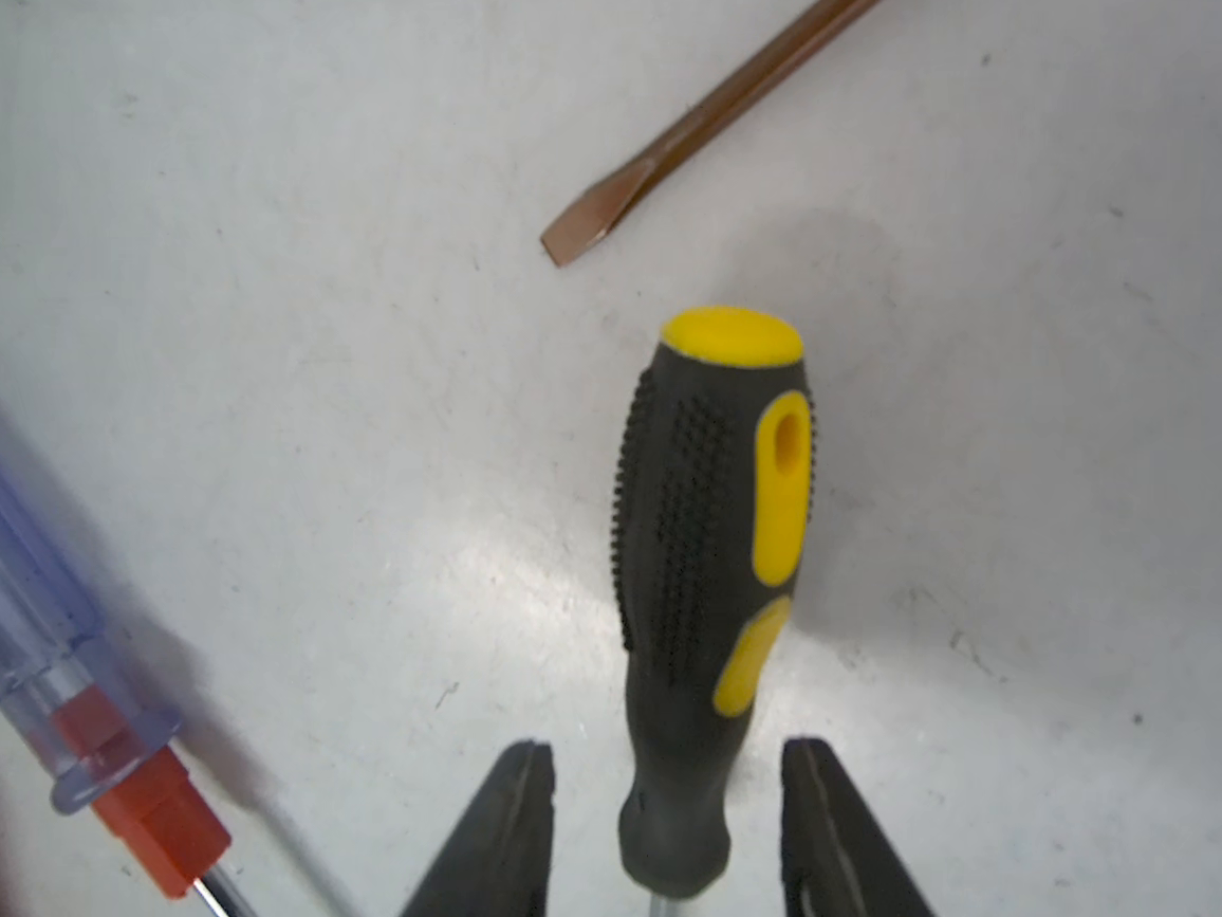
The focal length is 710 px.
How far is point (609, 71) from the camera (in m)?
0.103
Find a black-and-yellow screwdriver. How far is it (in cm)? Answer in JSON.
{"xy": [718, 434], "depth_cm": 8.2}
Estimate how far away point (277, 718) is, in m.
0.135
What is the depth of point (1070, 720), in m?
0.109
